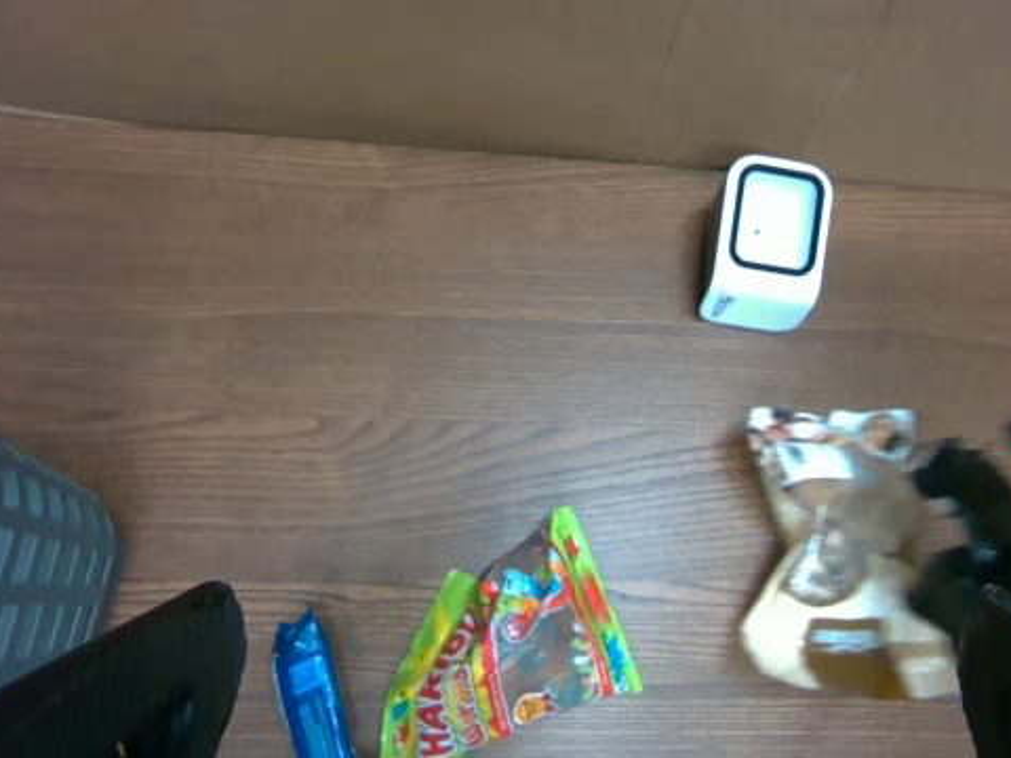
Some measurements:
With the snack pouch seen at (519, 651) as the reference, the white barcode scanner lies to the right in the picture.
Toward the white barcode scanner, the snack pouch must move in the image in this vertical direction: up.
